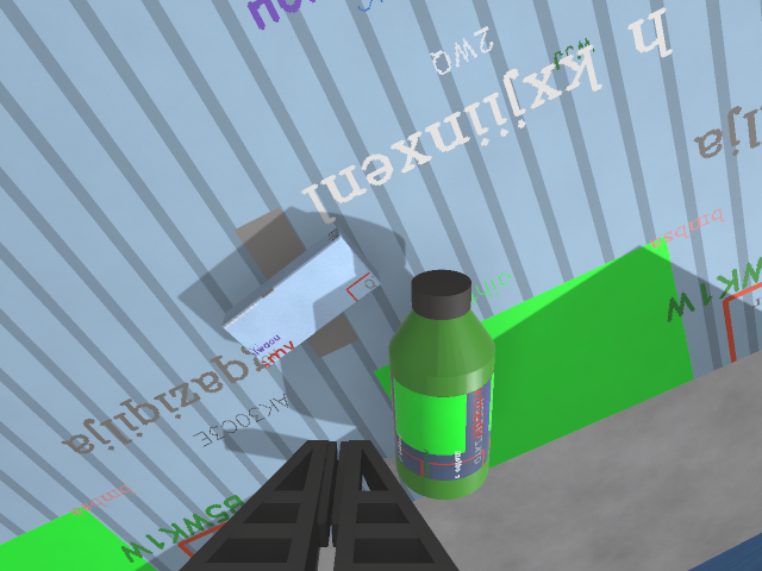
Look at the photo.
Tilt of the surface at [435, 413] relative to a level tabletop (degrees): 20
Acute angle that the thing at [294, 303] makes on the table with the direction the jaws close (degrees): 36
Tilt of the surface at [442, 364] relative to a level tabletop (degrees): 34
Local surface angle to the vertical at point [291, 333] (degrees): 90
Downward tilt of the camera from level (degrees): 63
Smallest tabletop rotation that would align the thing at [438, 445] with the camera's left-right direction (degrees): 87
